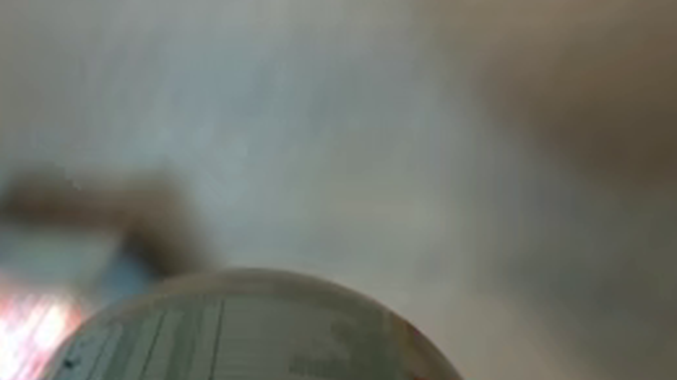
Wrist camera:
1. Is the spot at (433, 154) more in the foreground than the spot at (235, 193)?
Yes.
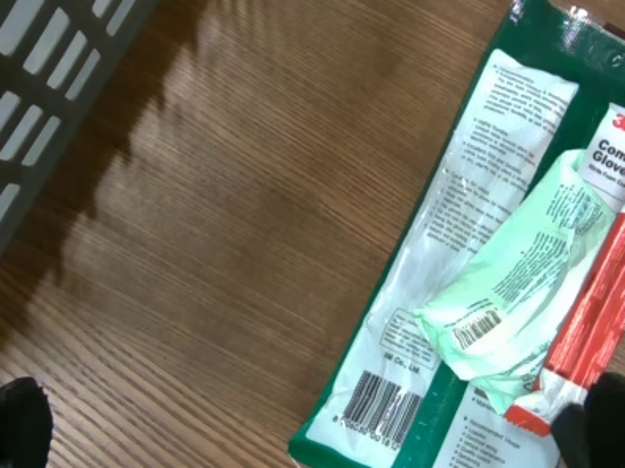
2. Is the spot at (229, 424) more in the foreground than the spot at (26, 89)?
No.
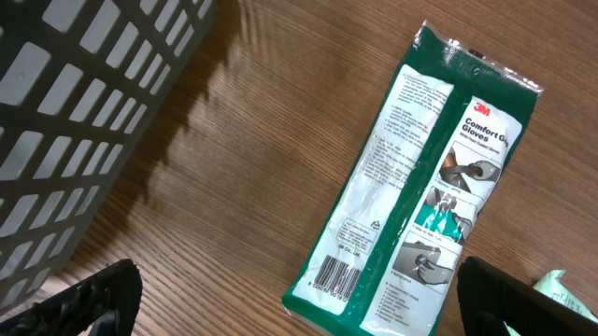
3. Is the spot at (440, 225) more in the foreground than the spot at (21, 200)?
No.
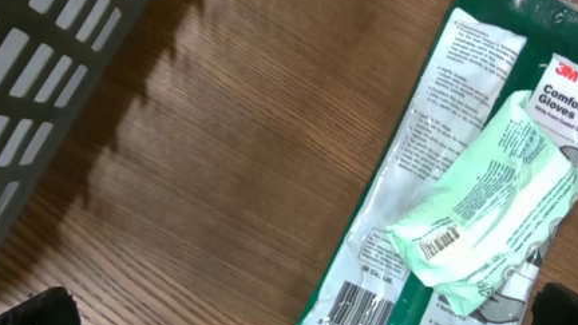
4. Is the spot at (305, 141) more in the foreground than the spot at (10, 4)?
No.
